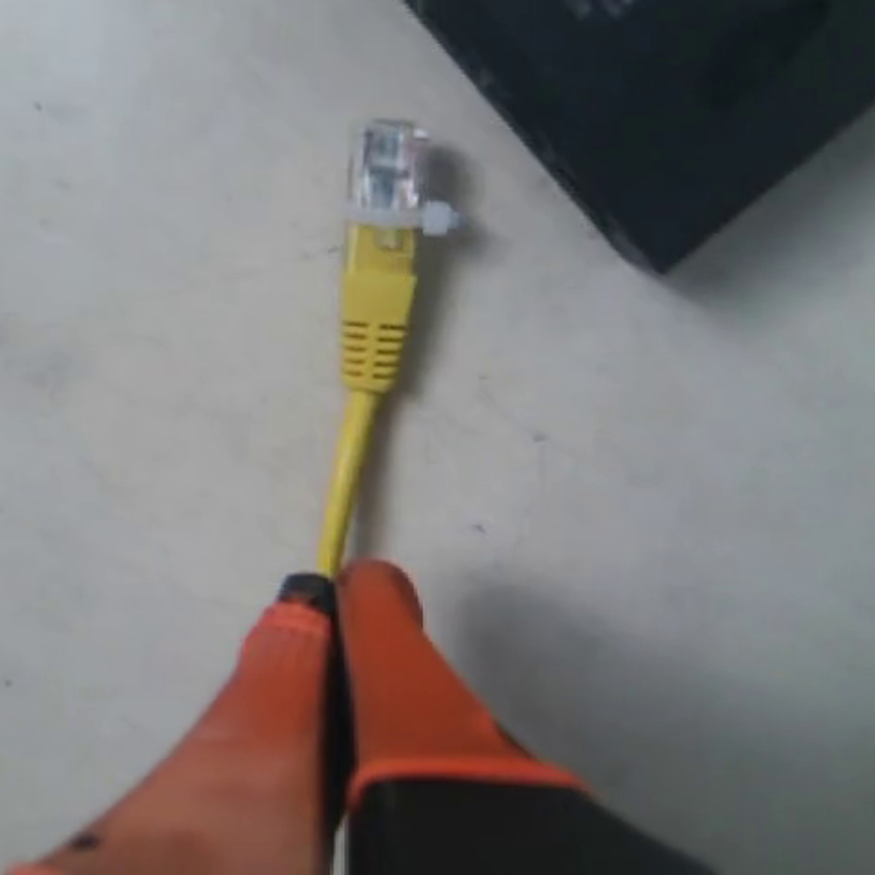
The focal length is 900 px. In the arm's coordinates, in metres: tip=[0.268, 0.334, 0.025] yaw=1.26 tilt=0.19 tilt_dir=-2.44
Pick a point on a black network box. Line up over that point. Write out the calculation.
Black network box: pixel (668, 110)
Spot straight below the gripper: (366, 547)
Offset right in the picture ≈ 0.036 m
Offset up in the picture ≈ 0.069 m
Picture right, in the arm's axes = (cos(yaw), sin(yaw)) = (cos(1.26), sin(1.26)) = (0.306, 0.952)
Picture up, in the arm's axes = (-sin(yaw), cos(yaw)) = (-0.952, 0.306)
Move = offset right × picture right + offset up × picture up = 0.036 × (0.306, 0.952) + 0.069 × (-0.952, 0.306) = (-0.055, 0.055) m
Target = tip + move = (0.268, 0.334) + (-0.055, 0.055) = (0.213, 0.389) m
Distance to move = √((-0.055)² + 0.055²) = 0.078 m
Lined up before moving (within 0.02 m)? 0.078 ≥ 0.02, so no
